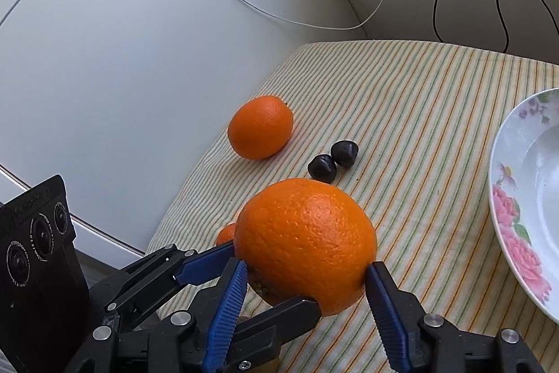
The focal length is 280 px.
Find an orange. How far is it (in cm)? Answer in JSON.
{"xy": [302, 237], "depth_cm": 10.7}
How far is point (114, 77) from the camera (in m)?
0.268
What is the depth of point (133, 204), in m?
0.346
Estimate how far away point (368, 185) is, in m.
0.224
